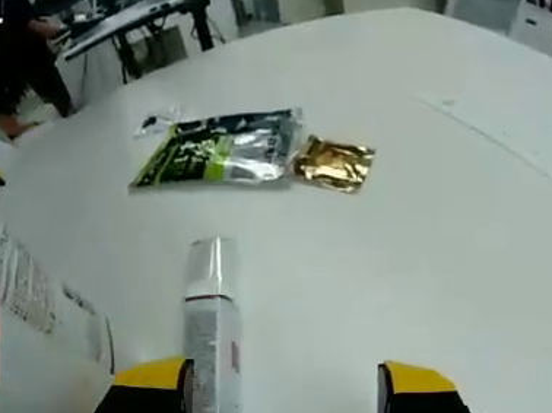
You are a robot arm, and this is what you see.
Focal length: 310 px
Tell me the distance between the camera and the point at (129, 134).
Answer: It's roughly 363mm from the lens.
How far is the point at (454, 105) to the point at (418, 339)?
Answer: Roughly 289mm in a straight line.
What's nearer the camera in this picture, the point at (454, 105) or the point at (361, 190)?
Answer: The point at (361, 190), it seems.
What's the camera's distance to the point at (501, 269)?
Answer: It's 165mm away.
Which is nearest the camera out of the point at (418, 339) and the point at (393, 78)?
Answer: The point at (418, 339), it seems.
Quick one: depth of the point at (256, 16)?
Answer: 3636mm, roughly.
